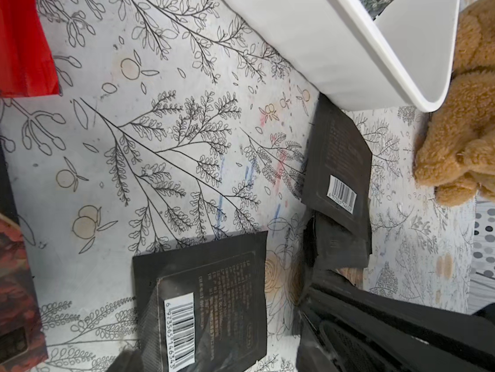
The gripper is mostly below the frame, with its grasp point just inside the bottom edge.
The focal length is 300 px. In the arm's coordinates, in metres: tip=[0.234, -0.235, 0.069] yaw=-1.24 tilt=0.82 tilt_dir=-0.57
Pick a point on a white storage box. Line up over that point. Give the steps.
White storage box: at (314, 17)
Spot straight below the gripper: (136, 308)
Error right in the image ≈ 0.073 m
Error up in the image ≈ 0.132 m
Image right, in the arm's axes = (cos(yaw), sin(yaw)) = (cos(-1.24), sin(-1.24)) = (0.325, -0.946)
Image up, in the arm's axes = (-sin(yaw), cos(yaw)) = (0.946, 0.325)
Move = error right · image right + error up · image up = 0.073 · (0.325, -0.946) + 0.132 · (0.946, 0.325) = (0.149, -0.026) m
Goal = tip + move = (0.234, -0.235) + (0.149, -0.026) = (0.383, -0.261) m
Distance to move = √(0.149² + (-0.026)²) = 0.151 m
Lined up before moving (within 0.02 m)? 0.151 ≥ 0.02, so no
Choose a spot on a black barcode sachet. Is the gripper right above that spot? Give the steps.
Black barcode sachet: at (208, 315)
Spot straight below the gripper: (136, 308)
Error right in the image ≈ 0.039 m
Error up in the image ≈ -0.011 m
Image right, in the arm's axes = (cos(yaw), sin(yaw)) = (cos(-1.24), sin(-1.24)) = (0.325, -0.946)
Image up, in the arm's axes = (-sin(yaw), cos(yaw)) = (0.946, 0.325)
Move = error right · image right + error up · image up = 0.039 · (0.325, -0.946) + (-0.011) · (0.946, 0.325) = (0.002, -0.040) m
Goal = tip + move = (0.234, -0.235) + (0.002, -0.040) = (0.236, -0.275) m
Distance to move = √(0.002² + (-0.040)²) = 0.040 m
Lined up (within 0.02 m)? 0.040 ≥ 0.02, so no
